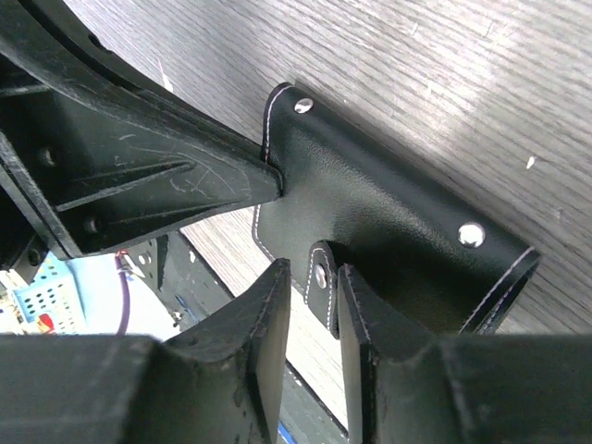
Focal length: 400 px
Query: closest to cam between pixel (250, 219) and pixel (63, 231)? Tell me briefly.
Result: Pixel (63, 231), it seems.
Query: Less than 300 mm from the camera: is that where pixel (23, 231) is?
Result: Yes.
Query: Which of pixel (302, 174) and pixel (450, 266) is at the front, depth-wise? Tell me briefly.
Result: Pixel (450, 266), it seems.
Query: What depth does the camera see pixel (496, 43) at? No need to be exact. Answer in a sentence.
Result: The depth is 96 mm.
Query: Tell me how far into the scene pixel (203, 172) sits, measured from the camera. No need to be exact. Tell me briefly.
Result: Roughly 154 mm.
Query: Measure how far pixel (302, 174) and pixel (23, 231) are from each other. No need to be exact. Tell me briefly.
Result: Roughly 99 mm in a straight line.
